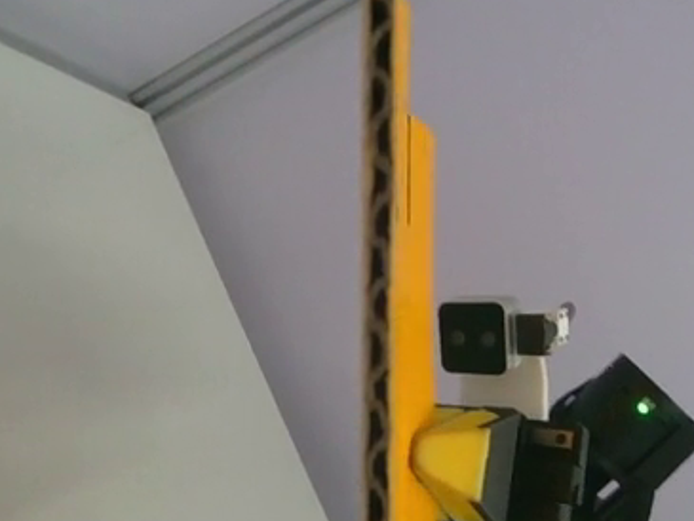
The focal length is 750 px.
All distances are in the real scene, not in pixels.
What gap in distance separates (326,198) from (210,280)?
15.9 centimetres

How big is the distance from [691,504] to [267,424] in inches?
18.00

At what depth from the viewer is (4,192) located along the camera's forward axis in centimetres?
53.8

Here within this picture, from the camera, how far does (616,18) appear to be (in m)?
0.79

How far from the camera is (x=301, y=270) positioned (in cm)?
85.6

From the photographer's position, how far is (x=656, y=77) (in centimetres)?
78.2

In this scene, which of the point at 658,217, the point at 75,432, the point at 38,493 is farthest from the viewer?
the point at 658,217

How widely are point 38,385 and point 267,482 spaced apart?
315 millimetres

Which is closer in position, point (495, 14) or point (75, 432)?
point (75, 432)

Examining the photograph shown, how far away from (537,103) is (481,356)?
1.635 feet

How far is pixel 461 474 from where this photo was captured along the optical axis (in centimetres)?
31.0

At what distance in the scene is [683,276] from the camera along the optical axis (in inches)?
30.32

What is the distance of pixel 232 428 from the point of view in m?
0.70

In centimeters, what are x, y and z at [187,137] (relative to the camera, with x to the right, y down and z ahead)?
(-18.9, -14.3, 90.0)

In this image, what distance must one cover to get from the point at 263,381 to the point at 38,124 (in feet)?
1.19

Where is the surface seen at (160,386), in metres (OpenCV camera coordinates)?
(-0.156, 0.106, 0.615)

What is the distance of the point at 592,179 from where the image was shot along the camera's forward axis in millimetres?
794

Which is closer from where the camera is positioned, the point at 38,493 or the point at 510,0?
the point at 38,493

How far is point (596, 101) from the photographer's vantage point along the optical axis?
0.80 meters

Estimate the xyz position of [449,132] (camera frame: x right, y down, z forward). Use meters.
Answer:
(0.112, -0.138, 0.830)

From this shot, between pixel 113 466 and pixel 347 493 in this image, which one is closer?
pixel 113 466

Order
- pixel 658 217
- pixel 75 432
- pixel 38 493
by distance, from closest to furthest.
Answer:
pixel 38 493, pixel 75 432, pixel 658 217

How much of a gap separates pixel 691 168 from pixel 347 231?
0.36 m
